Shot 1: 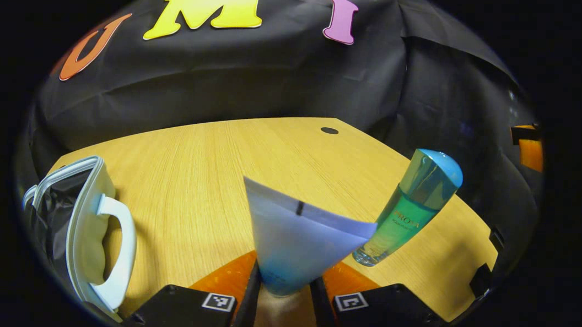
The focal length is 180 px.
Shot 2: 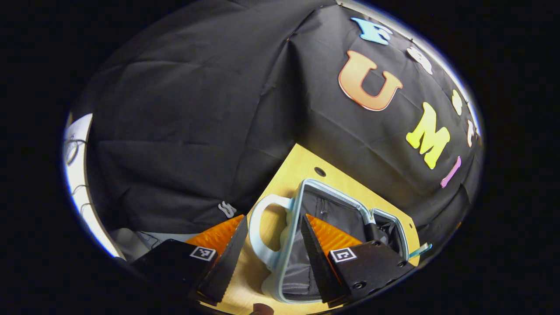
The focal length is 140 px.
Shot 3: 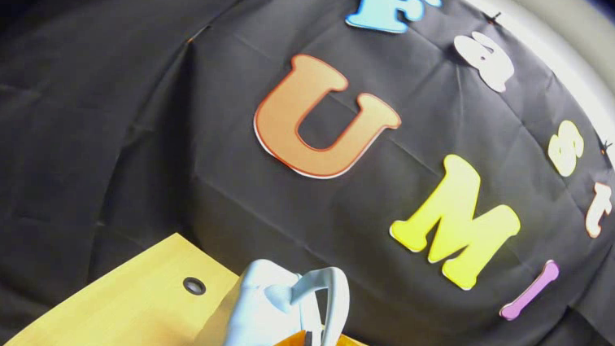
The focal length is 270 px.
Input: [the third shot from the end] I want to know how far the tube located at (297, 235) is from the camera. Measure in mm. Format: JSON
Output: {"result_mm": 62}
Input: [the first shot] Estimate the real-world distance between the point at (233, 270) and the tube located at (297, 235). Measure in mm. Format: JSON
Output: {"result_mm": 76}
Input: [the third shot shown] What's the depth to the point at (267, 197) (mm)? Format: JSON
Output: {"result_mm": 600}
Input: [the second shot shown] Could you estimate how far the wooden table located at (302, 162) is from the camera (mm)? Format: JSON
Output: {"result_mm": 501}
